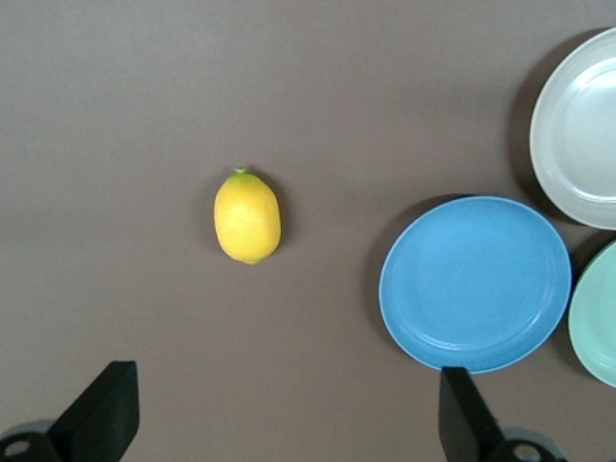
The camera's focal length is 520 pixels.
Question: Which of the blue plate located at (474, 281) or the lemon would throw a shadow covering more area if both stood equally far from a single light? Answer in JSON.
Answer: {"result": "the blue plate"}

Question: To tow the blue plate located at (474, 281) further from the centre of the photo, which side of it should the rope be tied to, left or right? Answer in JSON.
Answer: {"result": "right"}

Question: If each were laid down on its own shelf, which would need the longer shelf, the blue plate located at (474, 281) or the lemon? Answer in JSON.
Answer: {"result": "the blue plate"}

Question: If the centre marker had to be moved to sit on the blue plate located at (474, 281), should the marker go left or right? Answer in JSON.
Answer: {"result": "right"}

